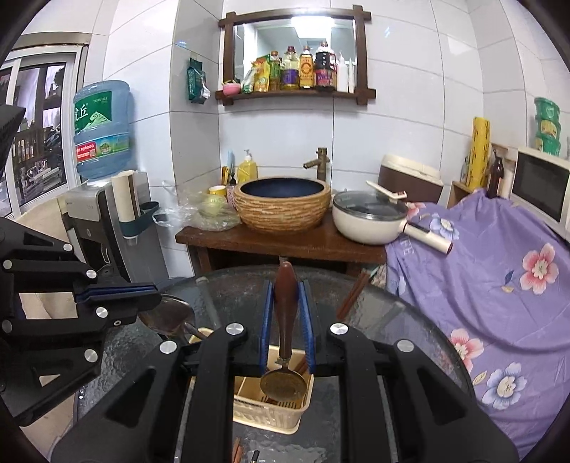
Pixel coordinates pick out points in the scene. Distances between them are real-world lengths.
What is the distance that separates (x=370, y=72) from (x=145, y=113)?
1.040 m

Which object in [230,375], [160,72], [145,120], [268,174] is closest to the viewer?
[230,375]

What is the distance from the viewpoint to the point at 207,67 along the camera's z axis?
81.2 cm

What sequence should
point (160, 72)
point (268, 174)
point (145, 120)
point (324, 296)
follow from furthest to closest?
point (268, 174)
point (145, 120)
point (160, 72)
point (324, 296)

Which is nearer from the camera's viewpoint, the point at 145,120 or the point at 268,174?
the point at 145,120

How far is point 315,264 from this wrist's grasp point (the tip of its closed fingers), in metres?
0.701

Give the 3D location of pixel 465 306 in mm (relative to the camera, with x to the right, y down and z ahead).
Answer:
(538, 227, 453)

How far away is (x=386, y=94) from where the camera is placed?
834 millimetres

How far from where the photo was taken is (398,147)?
3.072ft

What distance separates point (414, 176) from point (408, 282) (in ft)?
1.389

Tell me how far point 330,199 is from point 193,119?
691 millimetres

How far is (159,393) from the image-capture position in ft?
0.142

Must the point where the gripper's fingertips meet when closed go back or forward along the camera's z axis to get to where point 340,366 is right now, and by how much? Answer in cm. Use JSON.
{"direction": "back", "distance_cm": 6.4}

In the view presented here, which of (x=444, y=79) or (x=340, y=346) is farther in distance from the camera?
(x=444, y=79)

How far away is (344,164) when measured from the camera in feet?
3.382

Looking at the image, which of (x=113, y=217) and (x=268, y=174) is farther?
(x=268, y=174)

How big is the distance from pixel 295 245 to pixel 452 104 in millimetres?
1108

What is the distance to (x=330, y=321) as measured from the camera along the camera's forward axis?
0.280ft

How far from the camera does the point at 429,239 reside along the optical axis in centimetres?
58.8

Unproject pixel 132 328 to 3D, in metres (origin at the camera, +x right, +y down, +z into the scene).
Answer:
(-0.351, 0.227, 0.378)

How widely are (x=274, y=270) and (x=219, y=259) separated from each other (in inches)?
17.30

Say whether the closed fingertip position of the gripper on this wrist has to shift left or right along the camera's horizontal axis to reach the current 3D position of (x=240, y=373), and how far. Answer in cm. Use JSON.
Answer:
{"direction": "left", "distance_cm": 1.7}

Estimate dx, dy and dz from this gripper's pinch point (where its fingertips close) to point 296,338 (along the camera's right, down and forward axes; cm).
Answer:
(2.4, 17.9, 26.9)

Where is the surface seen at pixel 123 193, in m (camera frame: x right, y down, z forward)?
(-0.552, -0.123, 0.593)

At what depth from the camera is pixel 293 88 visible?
0.838 m

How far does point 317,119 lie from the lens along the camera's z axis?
96.2 centimetres

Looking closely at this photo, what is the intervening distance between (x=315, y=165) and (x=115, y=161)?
0.857 meters
